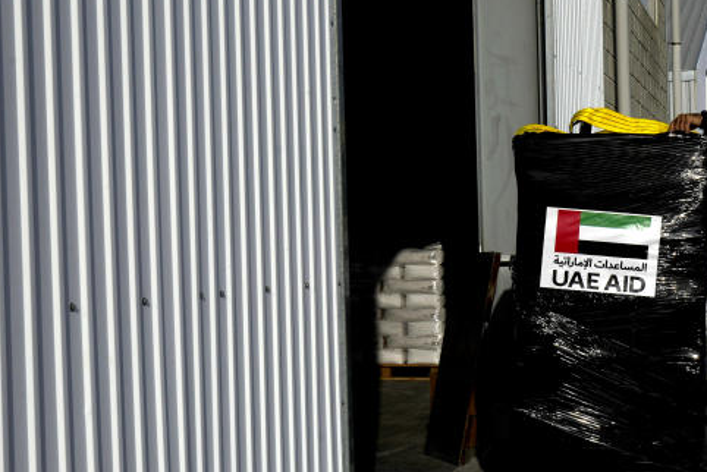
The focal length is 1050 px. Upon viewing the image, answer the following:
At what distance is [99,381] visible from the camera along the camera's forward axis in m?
2.38

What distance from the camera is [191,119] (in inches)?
107

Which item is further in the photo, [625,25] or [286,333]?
[625,25]

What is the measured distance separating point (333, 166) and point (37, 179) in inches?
56.5

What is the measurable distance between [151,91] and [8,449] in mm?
908

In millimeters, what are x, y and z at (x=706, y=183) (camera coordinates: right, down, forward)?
(1484, -220, 4306)

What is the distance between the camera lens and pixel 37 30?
2.22 metres

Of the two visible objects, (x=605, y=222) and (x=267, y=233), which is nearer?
(x=267, y=233)

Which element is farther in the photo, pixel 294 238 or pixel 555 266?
pixel 555 266

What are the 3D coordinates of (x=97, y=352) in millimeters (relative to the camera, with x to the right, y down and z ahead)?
(-555, 255, 2385)

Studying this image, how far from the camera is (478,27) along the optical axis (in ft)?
22.9

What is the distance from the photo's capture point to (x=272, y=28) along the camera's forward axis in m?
3.17

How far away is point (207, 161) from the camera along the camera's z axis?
2784mm

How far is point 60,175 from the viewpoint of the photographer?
2.25m

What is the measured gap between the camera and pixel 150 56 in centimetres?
258

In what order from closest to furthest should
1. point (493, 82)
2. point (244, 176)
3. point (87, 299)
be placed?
point (87, 299)
point (244, 176)
point (493, 82)

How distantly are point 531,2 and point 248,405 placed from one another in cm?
471

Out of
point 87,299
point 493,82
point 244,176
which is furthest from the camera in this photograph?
point 493,82

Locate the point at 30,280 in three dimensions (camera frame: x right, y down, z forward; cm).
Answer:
(-63, 9, 215)

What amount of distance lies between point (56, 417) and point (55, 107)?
2.08 feet

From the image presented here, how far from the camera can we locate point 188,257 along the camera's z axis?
2707 millimetres

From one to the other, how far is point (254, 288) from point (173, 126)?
58 cm

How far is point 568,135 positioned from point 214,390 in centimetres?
225
